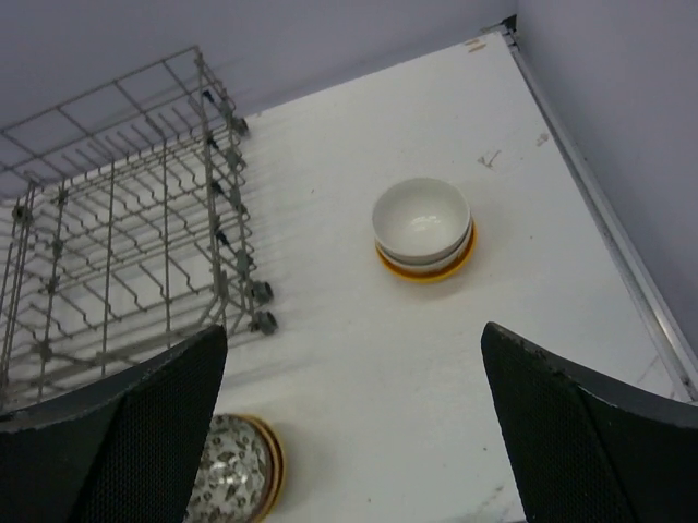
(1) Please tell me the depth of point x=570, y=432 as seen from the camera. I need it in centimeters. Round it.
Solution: 9
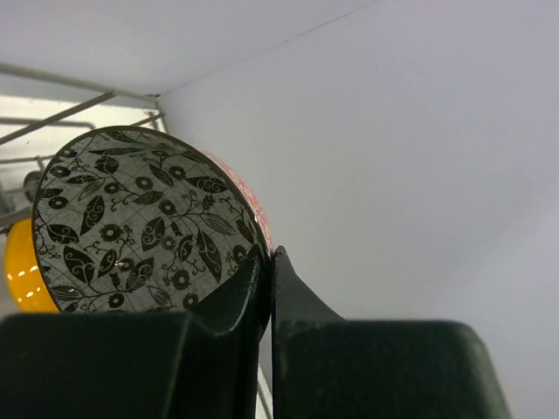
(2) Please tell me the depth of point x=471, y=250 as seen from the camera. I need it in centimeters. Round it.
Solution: 64
